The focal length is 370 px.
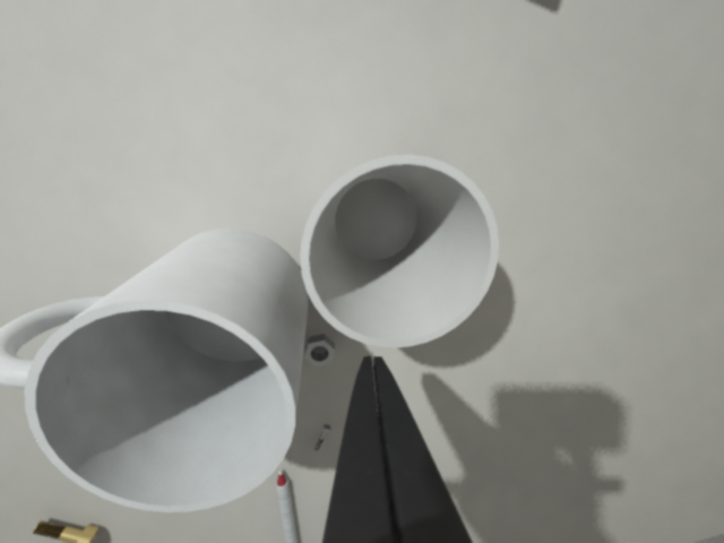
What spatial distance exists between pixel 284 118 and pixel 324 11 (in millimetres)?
50

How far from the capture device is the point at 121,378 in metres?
0.159

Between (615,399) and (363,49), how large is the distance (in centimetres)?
27.7

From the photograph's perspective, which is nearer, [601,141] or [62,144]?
[62,144]

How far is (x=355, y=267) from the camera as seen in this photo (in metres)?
0.191

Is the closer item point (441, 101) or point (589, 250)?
point (441, 101)

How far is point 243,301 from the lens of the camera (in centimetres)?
12.6

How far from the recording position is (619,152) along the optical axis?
20.4cm

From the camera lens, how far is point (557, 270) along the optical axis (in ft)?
0.735

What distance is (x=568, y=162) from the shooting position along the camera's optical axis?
20.3 centimetres

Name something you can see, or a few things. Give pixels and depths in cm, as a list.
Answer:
- bolt (322,436): 24.3 cm
- nut (319,358): 22.3 cm
- cup (399,250): 20.7 cm
- mug (170,375): 18.7 cm
- pen (286,508): 25.5 cm

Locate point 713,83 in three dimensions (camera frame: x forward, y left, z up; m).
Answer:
(0.197, -0.186, 0.100)

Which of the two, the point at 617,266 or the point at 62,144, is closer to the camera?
the point at 62,144

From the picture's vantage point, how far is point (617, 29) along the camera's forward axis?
18.4 cm

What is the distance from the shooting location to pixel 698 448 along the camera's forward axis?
28.4 centimetres

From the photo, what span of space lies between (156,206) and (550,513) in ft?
1.158

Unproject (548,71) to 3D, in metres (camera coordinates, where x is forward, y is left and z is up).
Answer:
(0.187, -0.094, 0.101)

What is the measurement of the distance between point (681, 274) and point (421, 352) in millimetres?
170
